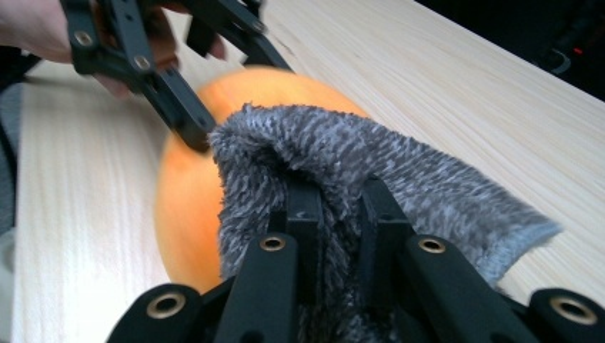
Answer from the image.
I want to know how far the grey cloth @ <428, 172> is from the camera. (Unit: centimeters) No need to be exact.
~10 centimetres.
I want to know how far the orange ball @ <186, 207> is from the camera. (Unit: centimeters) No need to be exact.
~12 centimetres.
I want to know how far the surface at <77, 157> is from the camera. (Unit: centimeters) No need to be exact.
~22 centimetres.
